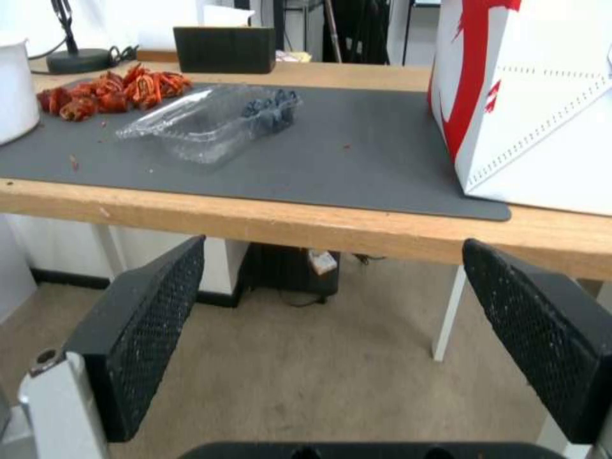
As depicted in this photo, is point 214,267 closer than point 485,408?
No

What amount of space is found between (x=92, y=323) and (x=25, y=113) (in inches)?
20.50

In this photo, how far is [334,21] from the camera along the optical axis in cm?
256.8

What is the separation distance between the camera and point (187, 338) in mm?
1182

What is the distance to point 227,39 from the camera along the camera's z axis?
721 millimetres

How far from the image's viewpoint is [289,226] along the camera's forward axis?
0.295 meters

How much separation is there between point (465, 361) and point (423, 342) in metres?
0.151

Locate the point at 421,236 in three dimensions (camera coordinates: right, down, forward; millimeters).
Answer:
(103, 3, 278)

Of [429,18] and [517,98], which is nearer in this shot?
[517,98]

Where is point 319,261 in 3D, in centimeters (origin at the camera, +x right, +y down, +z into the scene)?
(5.6, 9.7, 135.1)

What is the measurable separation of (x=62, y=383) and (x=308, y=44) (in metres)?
2.160

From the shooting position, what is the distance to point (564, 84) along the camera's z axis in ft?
0.871

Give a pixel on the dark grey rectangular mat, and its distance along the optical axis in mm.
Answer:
(357, 146), 425 mm

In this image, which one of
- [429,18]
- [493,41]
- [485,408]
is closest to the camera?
[493,41]

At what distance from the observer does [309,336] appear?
119.3 cm

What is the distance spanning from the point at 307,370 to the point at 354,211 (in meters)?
0.874

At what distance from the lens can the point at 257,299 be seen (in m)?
1.325

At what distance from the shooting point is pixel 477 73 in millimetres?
300
